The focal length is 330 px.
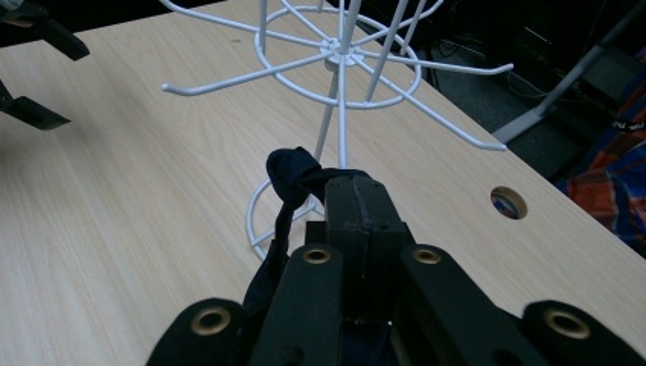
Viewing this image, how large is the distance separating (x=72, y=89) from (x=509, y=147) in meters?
1.40

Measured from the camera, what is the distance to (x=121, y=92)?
1.375 ft

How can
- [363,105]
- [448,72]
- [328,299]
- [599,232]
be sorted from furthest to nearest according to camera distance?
[448,72], [599,232], [363,105], [328,299]

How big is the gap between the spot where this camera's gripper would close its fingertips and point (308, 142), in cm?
31.2

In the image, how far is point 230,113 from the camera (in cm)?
42.5

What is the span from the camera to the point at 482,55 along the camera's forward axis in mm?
1671

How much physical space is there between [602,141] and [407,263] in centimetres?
102.1

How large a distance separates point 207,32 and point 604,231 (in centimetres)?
61.5

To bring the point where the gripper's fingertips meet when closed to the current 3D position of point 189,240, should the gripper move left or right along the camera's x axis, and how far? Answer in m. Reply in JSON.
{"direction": "left", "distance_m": 0.139}

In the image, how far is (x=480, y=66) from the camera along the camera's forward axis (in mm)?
1618

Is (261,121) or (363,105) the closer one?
(363,105)

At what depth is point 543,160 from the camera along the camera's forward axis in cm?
130.9

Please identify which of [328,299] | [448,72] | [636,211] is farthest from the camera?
[448,72]

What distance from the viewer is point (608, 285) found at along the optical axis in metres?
0.37

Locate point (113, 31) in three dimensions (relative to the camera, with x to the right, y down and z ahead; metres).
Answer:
(-0.307, -0.223, 0.483)

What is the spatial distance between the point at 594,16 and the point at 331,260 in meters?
1.85

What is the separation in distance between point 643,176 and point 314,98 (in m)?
0.88

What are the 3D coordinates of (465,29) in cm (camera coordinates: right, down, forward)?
(73.0, -78.1, 168.1)

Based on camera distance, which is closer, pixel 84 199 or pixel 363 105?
pixel 363 105

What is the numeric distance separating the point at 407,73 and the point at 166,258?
0.45 meters

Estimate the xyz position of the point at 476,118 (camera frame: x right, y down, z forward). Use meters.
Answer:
(0.655, -0.275, 1.407)

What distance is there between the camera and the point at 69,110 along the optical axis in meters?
0.39

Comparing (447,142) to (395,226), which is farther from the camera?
(447,142)

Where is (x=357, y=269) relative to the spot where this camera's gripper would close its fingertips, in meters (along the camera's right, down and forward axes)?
(0.000, 0.015, -0.029)

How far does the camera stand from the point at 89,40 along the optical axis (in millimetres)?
464

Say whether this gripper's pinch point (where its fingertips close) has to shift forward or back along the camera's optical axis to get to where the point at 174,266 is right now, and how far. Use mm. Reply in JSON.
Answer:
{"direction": "forward", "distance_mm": 196}

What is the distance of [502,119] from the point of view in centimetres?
142.9
